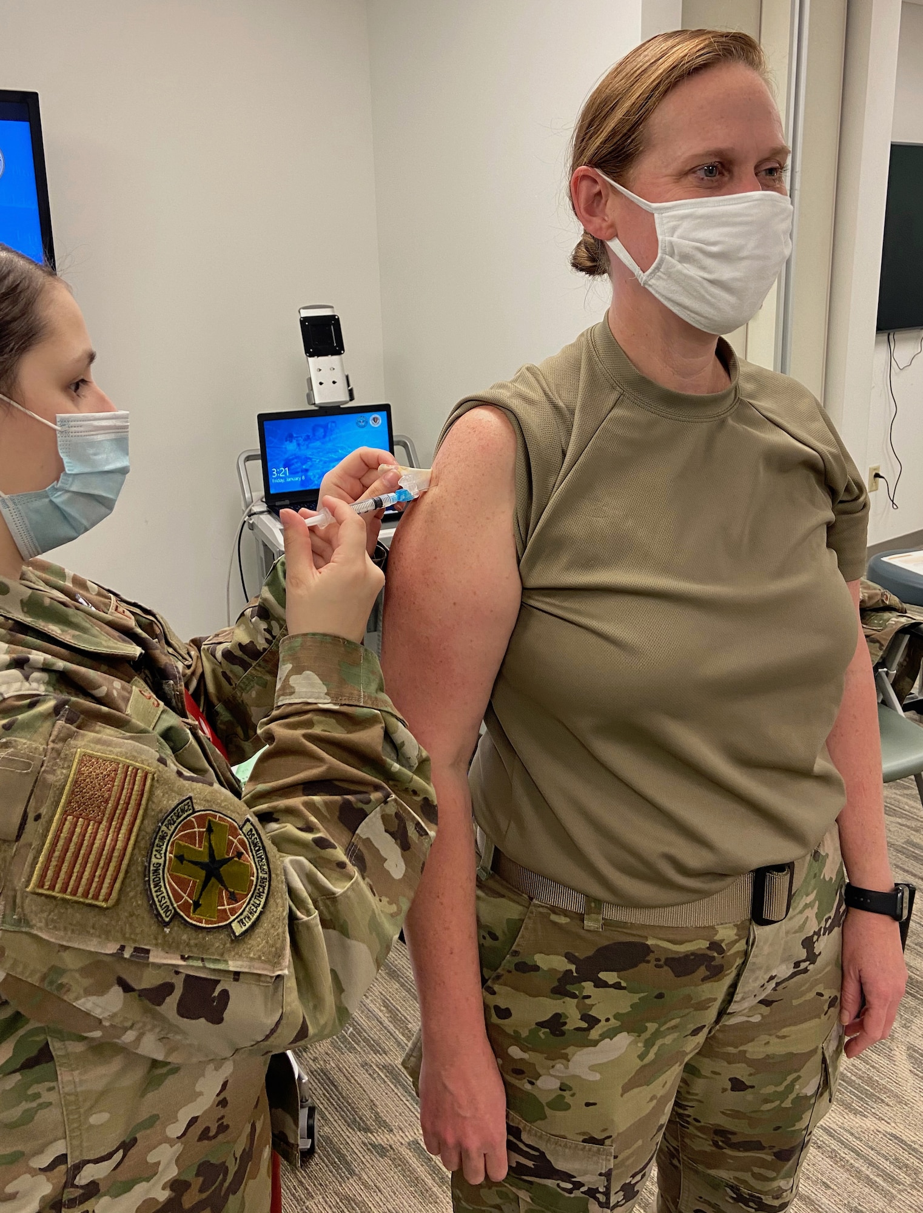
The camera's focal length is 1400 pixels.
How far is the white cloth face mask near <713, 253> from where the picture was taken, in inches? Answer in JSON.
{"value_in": 48}
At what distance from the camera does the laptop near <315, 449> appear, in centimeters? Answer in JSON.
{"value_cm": 311}
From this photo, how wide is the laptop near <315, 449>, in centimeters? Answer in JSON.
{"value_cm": 31}
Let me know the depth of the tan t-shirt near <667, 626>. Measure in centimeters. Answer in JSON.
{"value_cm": 115}
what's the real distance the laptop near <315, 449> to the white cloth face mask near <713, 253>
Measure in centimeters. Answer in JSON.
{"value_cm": 197}
